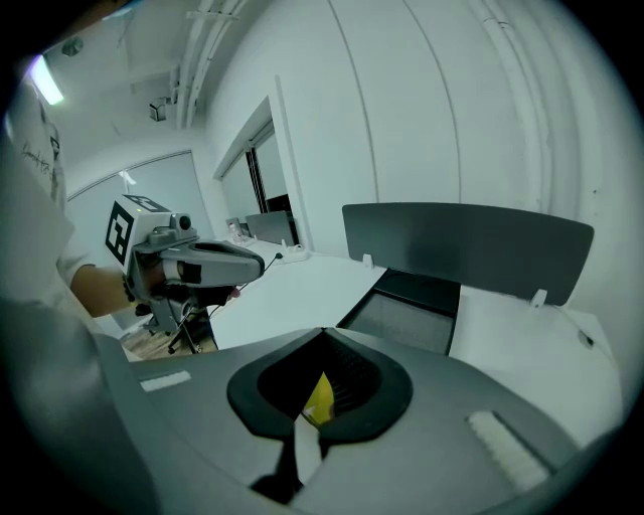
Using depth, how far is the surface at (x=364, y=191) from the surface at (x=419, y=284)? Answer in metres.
0.432 m
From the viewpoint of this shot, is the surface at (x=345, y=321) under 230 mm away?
no
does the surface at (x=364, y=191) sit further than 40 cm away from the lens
yes
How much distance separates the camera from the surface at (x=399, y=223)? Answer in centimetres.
44.1 cm
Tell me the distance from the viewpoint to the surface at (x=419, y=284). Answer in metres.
0.337 m
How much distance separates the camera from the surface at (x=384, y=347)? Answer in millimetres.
71 mm
